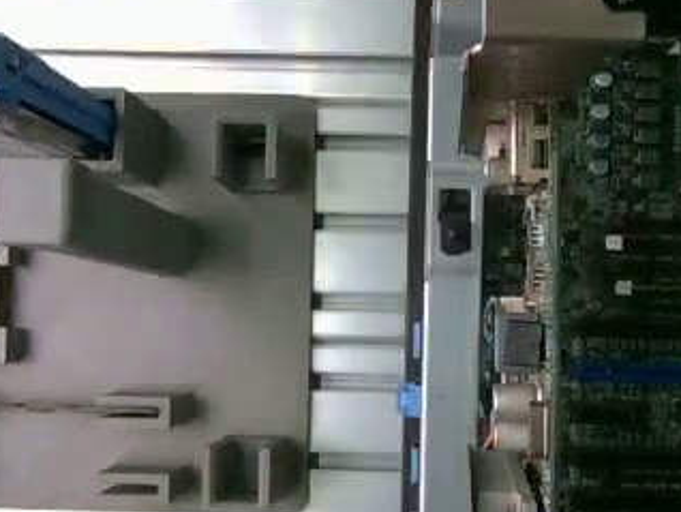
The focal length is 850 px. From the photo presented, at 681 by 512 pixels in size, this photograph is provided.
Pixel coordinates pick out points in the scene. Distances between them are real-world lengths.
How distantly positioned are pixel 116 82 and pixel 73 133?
8.4 centimetres

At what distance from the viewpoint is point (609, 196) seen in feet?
1.257

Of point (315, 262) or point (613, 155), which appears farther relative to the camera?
point (315, 262)

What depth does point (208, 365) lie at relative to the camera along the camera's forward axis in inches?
16.44

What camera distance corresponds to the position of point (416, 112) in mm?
403

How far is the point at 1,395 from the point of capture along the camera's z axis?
17.01 inches

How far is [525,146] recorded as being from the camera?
144 millimetres

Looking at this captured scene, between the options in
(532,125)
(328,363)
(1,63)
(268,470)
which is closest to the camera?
(532,125)

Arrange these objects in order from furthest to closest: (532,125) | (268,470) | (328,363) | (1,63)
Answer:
(328,363) → (268,470) → (1,63) → (532,125)

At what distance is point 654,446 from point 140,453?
24.5 centimetres

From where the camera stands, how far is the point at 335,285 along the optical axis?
1.365 feet

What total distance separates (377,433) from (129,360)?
12.5cm

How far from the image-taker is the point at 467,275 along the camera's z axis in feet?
0.804

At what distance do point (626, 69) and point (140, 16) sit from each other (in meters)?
0.240

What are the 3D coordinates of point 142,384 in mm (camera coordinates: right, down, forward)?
(-95, 63, 422)

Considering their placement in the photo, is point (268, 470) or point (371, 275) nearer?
point (268, 470)

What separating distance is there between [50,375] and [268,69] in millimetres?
183

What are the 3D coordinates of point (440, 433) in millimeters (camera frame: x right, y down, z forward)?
(29, 52, 242)

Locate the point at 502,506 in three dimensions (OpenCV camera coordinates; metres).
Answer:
(0.028, 0.044, 0.142)

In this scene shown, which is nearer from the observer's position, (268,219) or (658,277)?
(658,277)

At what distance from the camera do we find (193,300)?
0.422 m

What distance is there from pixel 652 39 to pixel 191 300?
9.92 inches

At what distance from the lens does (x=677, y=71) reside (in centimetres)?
38.3
